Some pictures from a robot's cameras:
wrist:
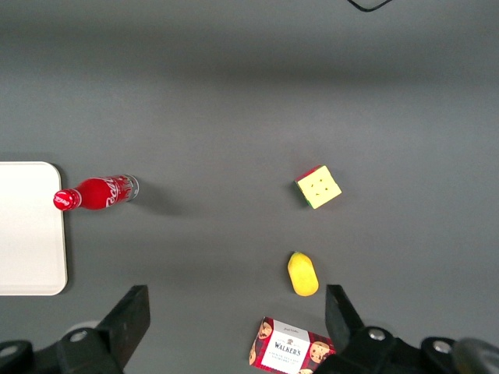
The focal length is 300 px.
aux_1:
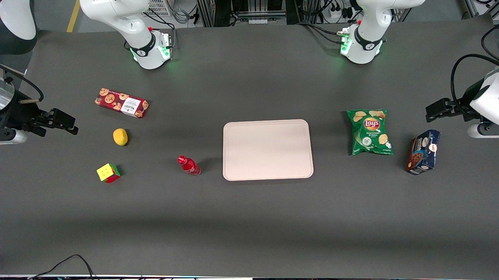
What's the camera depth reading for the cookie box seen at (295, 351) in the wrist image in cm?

56.6

